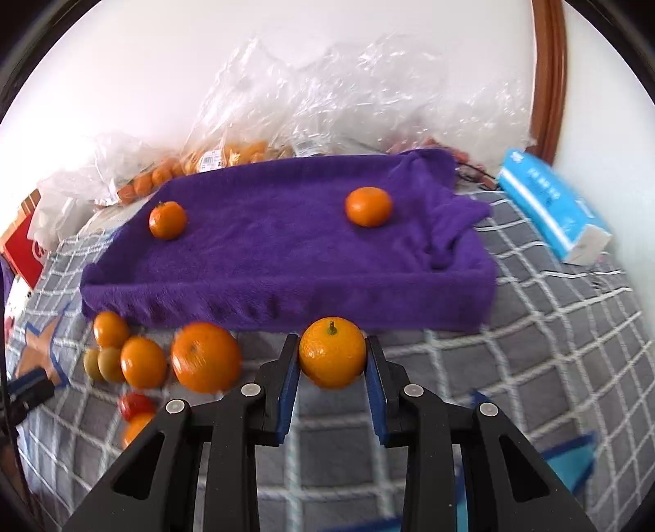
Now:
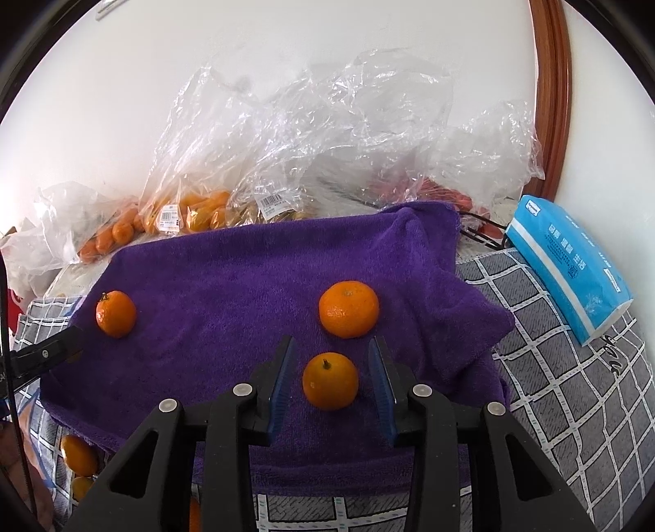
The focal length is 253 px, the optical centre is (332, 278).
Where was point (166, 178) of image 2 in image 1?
[210, 128]
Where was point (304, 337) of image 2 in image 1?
[335, 226]
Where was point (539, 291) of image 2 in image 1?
[523, 218]
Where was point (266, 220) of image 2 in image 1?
[302, 157]
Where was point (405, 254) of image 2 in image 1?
[411, 181]
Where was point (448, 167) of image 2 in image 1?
[450, 131]
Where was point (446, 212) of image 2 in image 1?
[446, 158]
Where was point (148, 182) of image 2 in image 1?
[192, 132]
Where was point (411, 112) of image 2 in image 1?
[417, 81]
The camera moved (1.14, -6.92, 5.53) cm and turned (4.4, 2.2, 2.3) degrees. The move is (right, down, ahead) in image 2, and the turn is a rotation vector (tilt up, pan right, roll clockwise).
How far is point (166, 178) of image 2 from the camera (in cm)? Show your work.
Same point in image 1: (210, 128)
Lens distortion: too large to triangulate
Estimated depth ≈ 27.7 cm
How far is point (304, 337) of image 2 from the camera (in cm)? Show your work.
Same point in image 1: (335, 226)
Lens distortion: small
With the camera's turn undone = (335, 226) rotated by (-4.4, -2.2, -2.3) degrees = (324, 246)
Parallax in y = 246 - 337 = -91 px
Pixels from centre = 246 - 278 = -32 px
Depth = (focal length × move down - pixels from centre × move ahead) / parallax = (253 × (-6.92) - (-32) × 5.53) / (-91) = (-1750.76 - (-176.96)) / (-91) = -1573.8 / (-91) = 17.3 cm
